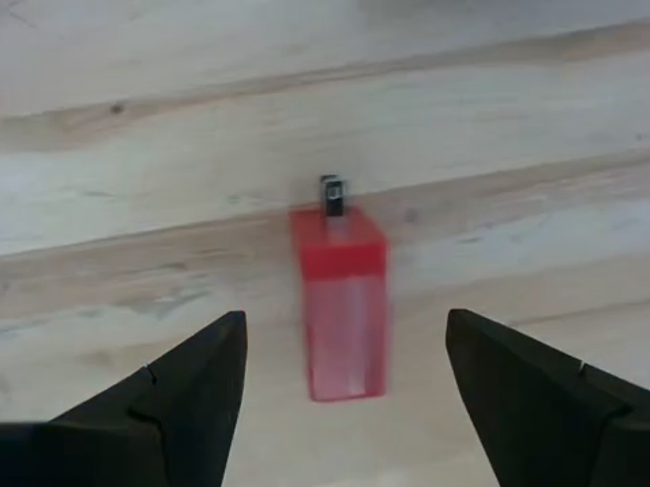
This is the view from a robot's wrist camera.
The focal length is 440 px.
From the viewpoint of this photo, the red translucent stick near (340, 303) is 13 centimeters away.
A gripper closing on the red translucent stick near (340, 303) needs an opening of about 3 centimeters.
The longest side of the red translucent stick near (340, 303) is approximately 8 centimeters.
